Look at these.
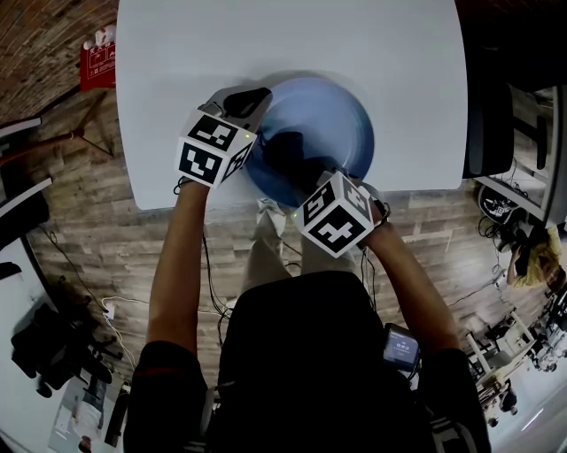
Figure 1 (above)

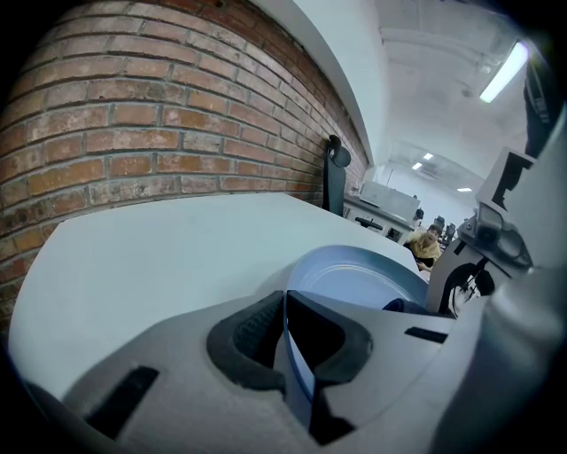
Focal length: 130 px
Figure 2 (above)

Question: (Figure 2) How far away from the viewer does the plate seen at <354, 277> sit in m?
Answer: 0.195

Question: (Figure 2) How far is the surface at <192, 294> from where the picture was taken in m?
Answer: 0.120

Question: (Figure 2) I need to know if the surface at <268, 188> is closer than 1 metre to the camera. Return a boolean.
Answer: True

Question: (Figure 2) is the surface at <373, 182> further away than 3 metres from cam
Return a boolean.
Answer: False

